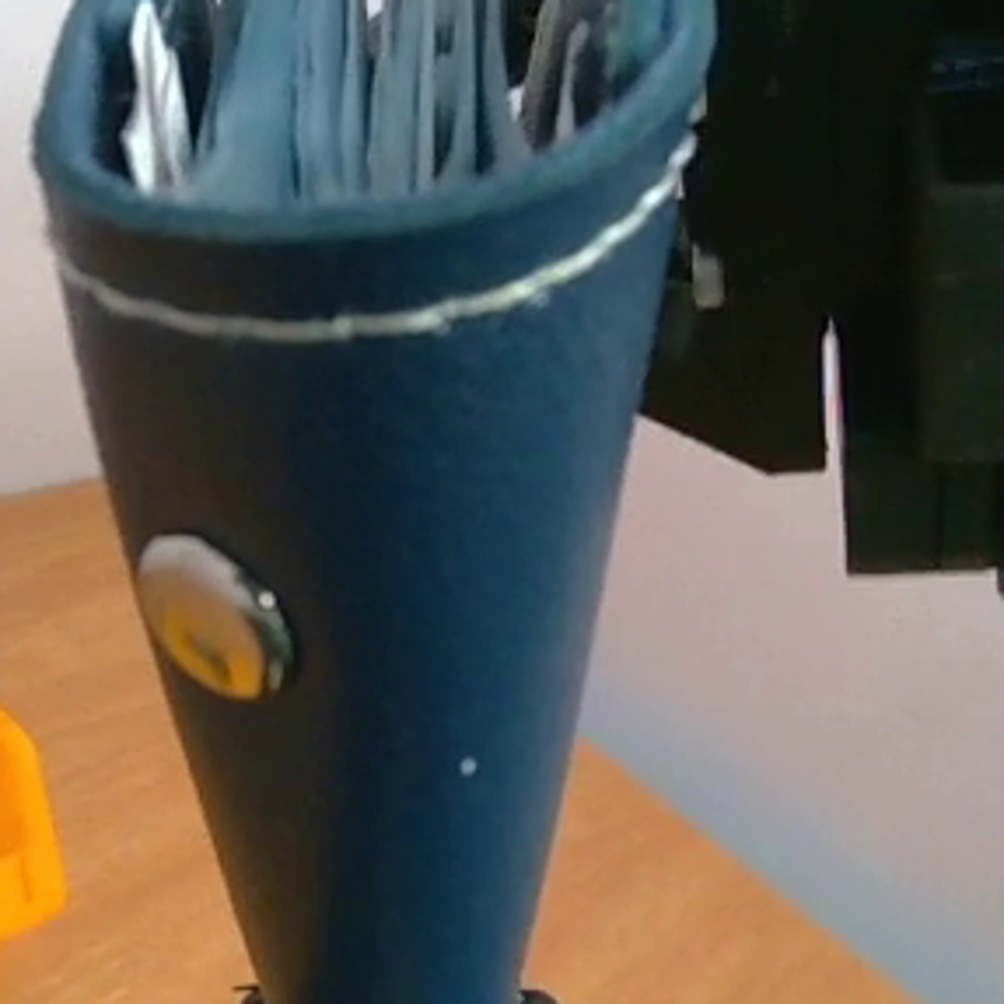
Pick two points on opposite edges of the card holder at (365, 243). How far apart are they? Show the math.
True size ~ 1.9 cm
Opposite edges: (84, 388), (616, 493)
Apparent size = sqrt((616 - 84)**2 + (493 - 388)**2) = 542 px
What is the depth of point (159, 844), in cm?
61.2
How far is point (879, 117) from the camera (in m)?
0.125
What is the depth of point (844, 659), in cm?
75.3
